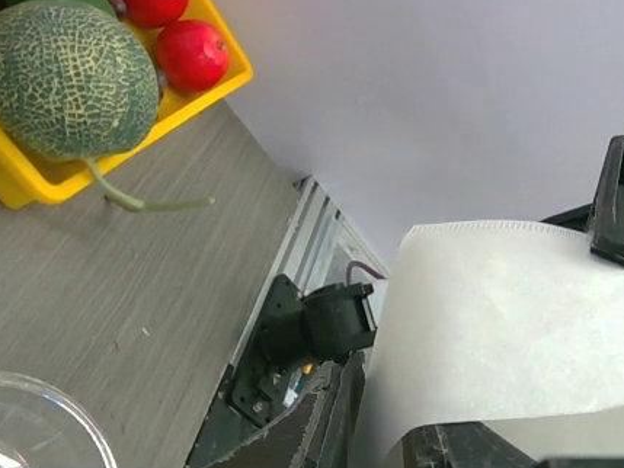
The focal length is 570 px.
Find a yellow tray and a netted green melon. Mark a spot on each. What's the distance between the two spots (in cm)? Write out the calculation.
Yellow tray: pixel (22, 179), depth ~ 41.0 cm
Netted green melon: pixel (64, 77), depth ~ 37.7 cm
Gap across the image ~ 7.9 cm
Depth gap = 41.0 - 37.7 = 3.3 cm
Distance = sqrt(gap across the image**2 + depth gap**2) = sqrt(7.9**2 + 3.3**2) = 8.6 cm
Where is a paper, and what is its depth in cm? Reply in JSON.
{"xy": [585, 355], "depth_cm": 13.8}
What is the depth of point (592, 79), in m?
0.711
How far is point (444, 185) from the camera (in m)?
0.848
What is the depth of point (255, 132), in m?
0.823
